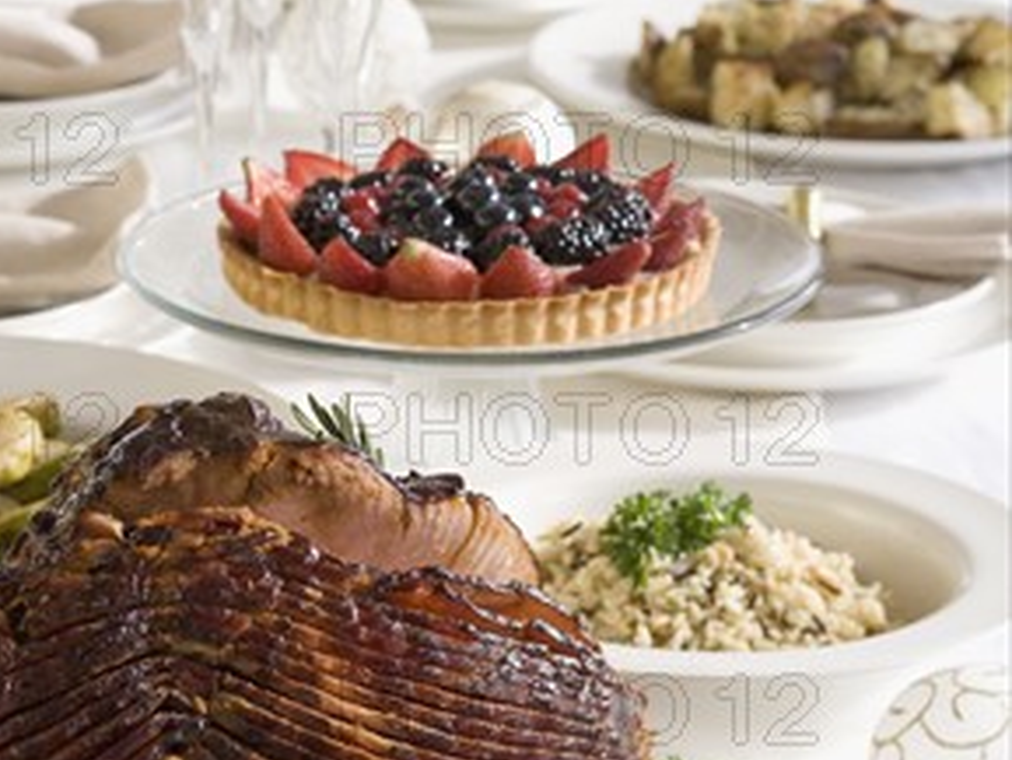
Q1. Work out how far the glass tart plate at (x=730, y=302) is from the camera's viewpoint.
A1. around 209 centimeters

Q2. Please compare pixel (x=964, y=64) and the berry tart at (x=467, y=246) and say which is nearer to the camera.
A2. the berry tart at (x=467, y=246)

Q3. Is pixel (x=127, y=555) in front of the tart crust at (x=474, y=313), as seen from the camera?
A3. yes

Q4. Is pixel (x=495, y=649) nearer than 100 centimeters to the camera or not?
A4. no

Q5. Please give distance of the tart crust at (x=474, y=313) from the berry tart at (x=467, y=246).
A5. around 5 centimeters

